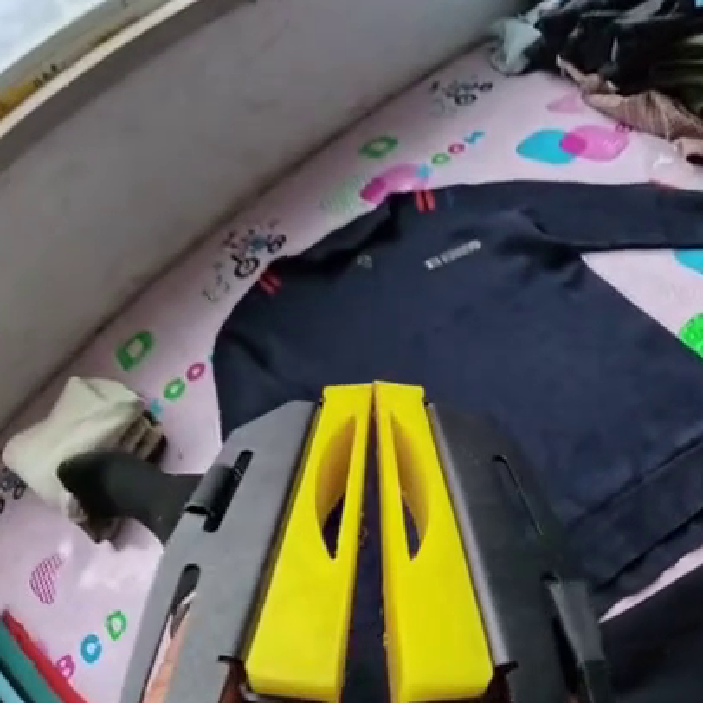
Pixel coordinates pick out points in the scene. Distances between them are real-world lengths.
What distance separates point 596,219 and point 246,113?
0.929 metres

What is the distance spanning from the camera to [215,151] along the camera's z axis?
4.061 ft

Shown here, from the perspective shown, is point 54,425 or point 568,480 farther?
point 54,425

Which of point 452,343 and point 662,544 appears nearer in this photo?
point 662,544

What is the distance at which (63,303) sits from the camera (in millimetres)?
1144

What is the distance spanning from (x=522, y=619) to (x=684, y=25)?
1417 mm

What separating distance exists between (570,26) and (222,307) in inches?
45.98

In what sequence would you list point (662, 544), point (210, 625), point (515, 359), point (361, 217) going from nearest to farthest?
point (210, 625) < point (662, 544) < point (515, 359) < point (361, 217)

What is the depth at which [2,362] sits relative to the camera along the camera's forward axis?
3.558 feet

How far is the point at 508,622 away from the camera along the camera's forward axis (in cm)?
6.5

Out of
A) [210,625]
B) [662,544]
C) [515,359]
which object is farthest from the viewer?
[515,359]

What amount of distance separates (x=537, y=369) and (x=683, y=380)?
243 mm

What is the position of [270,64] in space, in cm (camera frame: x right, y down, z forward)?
(-21.7, -78.7, 120.5)

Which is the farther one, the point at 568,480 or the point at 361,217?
the point at 361,217

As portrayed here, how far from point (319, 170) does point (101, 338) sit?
77.3 cm

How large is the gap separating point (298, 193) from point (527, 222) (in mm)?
662

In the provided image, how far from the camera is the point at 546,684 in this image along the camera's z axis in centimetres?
5.6

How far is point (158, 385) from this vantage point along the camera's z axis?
3.437 feet

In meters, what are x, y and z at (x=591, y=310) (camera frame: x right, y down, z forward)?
(0.426, -0.079, 0.808)

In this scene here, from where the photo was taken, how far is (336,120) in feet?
4.739

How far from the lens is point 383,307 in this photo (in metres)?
0.961

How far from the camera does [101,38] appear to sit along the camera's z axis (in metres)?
1.057

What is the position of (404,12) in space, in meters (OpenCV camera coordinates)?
(0.168, -1.100, 1.372)
